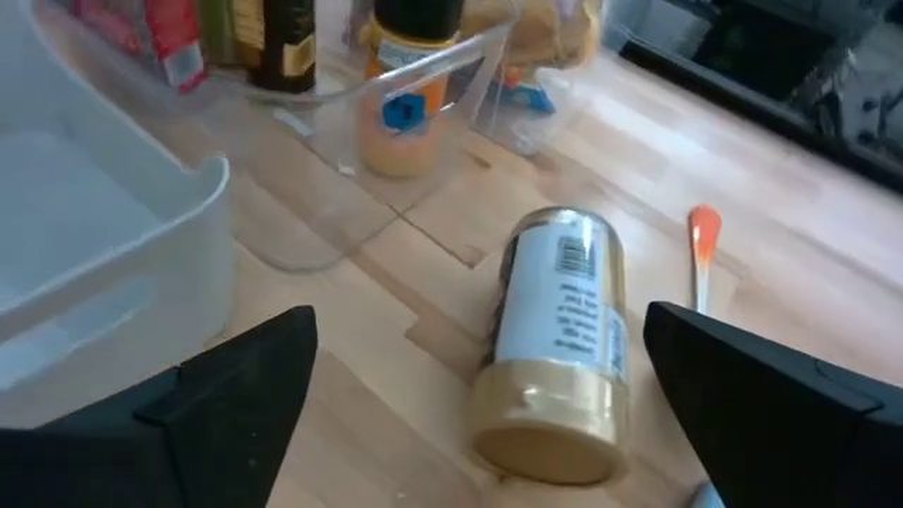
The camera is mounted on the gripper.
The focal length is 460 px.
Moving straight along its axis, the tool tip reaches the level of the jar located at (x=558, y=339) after 0.051 meters.
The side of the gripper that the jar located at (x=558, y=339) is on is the right.
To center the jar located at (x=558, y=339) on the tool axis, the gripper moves 0.029 meters right and 0.033 meters down.
